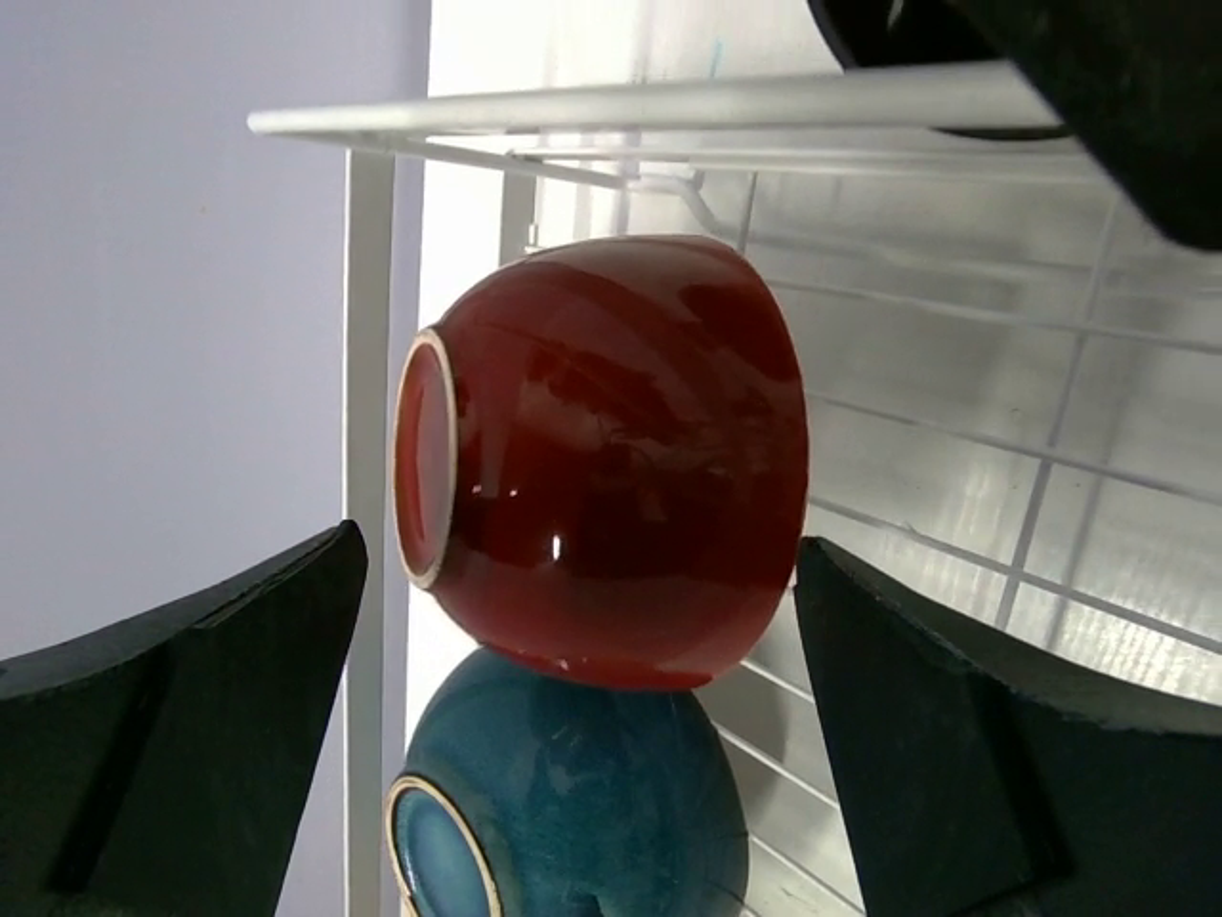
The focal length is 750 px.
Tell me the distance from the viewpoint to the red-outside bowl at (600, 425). 13.5 cm
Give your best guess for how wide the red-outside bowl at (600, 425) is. 8.6 cm
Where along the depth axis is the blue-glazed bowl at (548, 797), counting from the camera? 20.0 cm
